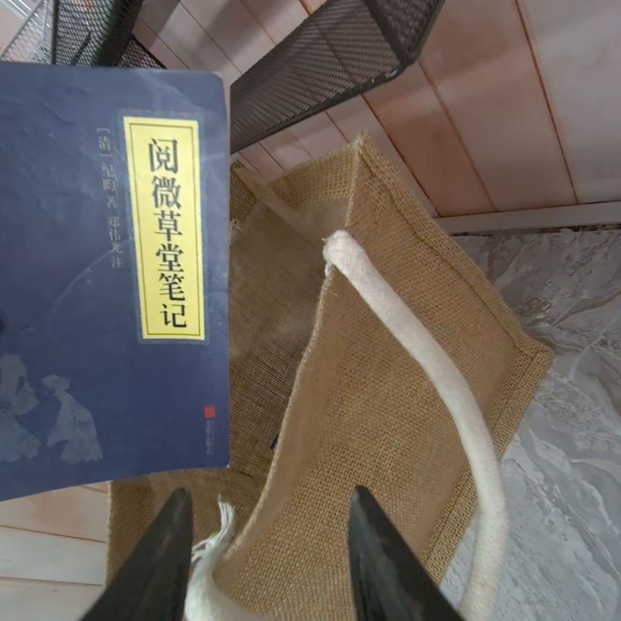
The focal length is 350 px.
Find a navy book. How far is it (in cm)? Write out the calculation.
Position in the image: (51, 260)
Opposite edges: (40, 65), (42, 492)
Size in the image = √((42 - 40)² + (492 - 65)²) = 427 px
Real size ≈ 16.6 cm
Depth = focal length · real size / size in the image = 350 · 16.6 / 427 = 13.6 cm
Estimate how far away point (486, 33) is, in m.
0.261
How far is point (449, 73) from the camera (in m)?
0.298
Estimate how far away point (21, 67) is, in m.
0.120
